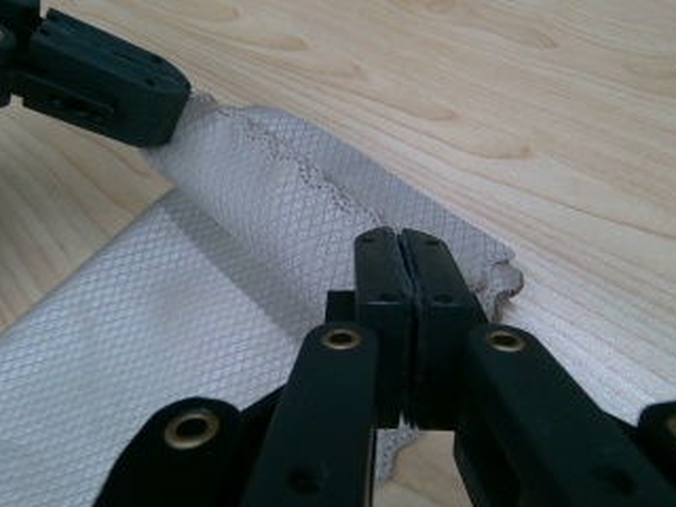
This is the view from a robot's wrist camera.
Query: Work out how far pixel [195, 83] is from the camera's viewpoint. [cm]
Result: Approx. 22.0 centimeters
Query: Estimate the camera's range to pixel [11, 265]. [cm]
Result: Approx. 18.4 centimeters
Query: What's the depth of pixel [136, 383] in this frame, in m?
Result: Approx. 0.143 meters
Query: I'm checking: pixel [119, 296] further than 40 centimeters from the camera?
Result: No
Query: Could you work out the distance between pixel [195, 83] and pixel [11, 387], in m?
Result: Approx. 0.146 meters
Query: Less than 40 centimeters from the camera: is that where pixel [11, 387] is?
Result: Yes
